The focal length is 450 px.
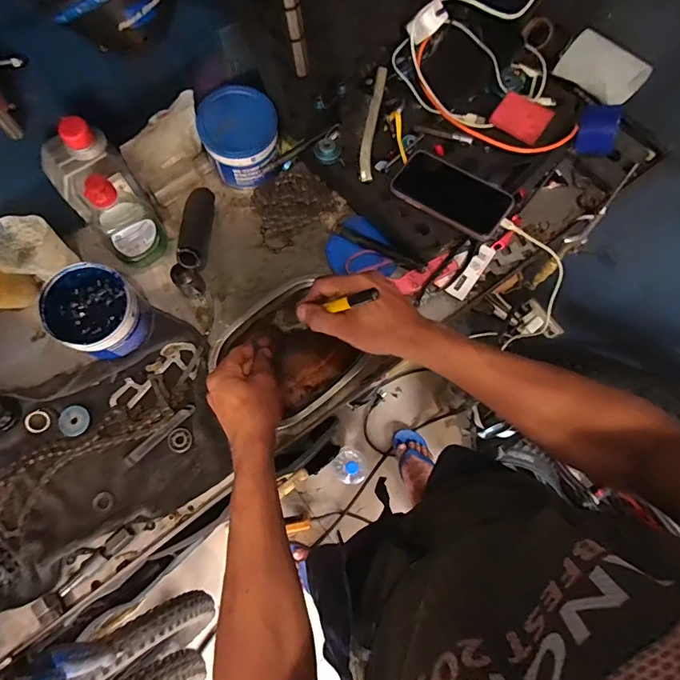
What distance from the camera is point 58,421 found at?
561 millimetres

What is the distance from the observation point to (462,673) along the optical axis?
0.844 ft

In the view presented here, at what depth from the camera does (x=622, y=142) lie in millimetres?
673

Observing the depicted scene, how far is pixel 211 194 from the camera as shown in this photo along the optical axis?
0.65 metres

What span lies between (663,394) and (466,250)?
0.57m

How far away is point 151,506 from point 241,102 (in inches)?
20.65

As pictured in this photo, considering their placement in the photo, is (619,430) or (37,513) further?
(37,513)

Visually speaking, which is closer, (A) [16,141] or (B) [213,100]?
(A) [16,141]

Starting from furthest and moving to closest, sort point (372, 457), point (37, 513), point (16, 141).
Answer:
point (372, 457)
point (37, 513)
point (16, 141)

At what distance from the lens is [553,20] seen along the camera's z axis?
0.70m

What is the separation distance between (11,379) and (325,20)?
0.63 m

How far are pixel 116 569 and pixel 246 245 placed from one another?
44.0 centimetres

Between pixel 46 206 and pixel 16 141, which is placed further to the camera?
pixel 46 206

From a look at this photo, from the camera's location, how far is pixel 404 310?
1.515 feet

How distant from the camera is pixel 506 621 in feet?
0.94

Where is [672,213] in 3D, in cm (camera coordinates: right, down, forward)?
(55.3, -21.1, 75.2)

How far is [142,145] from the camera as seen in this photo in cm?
55.1

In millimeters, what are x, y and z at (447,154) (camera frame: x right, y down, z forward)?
(153, -264, 642)

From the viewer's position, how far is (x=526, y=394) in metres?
0.42

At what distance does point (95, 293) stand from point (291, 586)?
1.408ft

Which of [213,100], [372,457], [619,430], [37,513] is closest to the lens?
[619,430]

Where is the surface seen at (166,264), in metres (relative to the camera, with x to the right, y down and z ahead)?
(-0.246, -0.107, 0.638)

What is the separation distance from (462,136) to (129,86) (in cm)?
42.4
